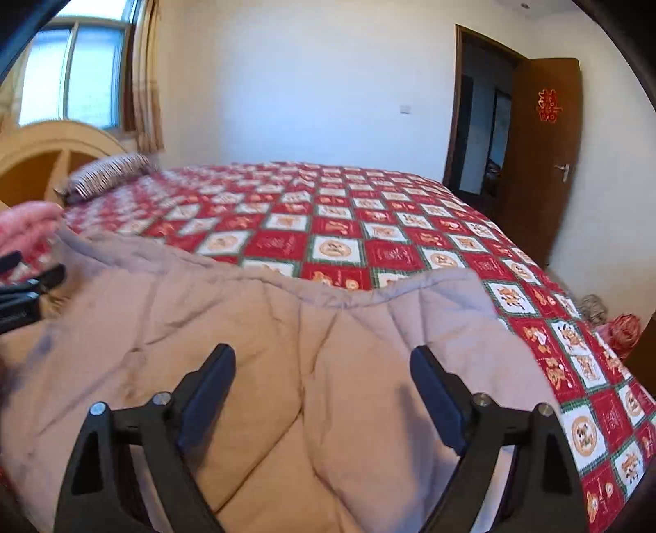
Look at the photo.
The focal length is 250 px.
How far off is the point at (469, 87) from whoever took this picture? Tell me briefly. 2.41 m or so.
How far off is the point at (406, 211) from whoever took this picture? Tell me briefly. 0.61 m or so.
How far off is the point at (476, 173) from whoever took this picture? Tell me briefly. 3.23 m or so.
